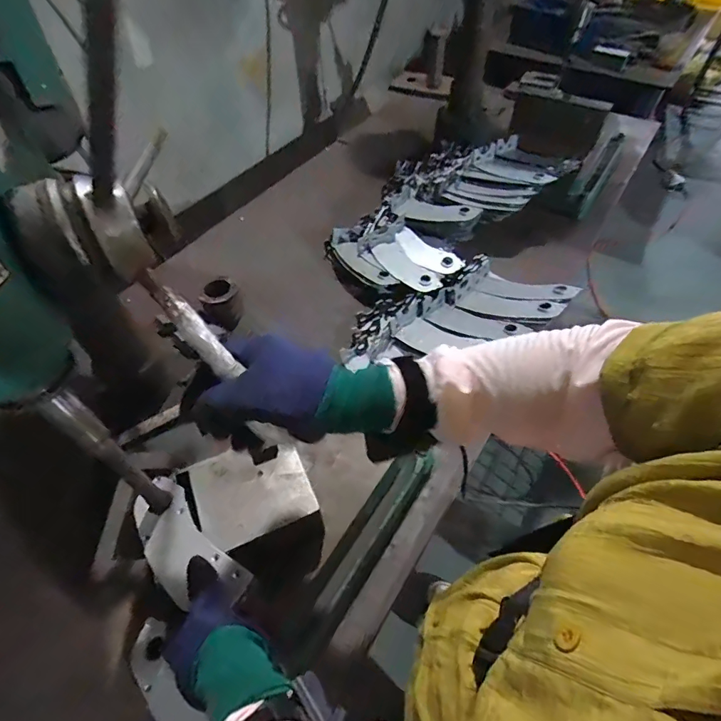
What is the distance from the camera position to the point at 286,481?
515 millimetres

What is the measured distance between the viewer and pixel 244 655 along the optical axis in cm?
37.7

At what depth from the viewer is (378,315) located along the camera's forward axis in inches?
33.67

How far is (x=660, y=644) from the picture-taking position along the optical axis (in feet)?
0.616

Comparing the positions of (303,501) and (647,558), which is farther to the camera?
(303,501)

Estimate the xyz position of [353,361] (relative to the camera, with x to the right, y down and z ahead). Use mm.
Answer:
(-12, 2, 797)

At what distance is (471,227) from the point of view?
3.038 ft

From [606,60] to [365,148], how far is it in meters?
0.979

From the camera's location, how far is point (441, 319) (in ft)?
2.607

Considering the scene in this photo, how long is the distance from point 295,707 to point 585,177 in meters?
1.143

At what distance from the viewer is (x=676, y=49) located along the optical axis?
154.4 cm

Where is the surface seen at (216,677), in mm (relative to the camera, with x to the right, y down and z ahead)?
(-117, 259, 357)

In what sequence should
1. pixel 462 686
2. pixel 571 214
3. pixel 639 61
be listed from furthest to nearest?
1. pixel 639 61
2. pixel 571 214
3. pixel 462 686

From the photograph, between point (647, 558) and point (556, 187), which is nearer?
point (647, 558)

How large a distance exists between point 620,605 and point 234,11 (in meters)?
1.857

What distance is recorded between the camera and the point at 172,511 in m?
0.496

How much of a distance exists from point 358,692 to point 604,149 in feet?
4.899

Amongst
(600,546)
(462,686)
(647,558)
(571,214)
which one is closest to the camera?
(647,558)

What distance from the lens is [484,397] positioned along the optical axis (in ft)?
1.167

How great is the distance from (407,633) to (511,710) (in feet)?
3.623

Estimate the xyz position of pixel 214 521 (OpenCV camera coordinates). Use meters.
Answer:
(-0.164, 0.179, 0.490)

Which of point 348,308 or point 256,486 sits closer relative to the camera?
point 256,486

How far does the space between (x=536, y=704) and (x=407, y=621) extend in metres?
1.123
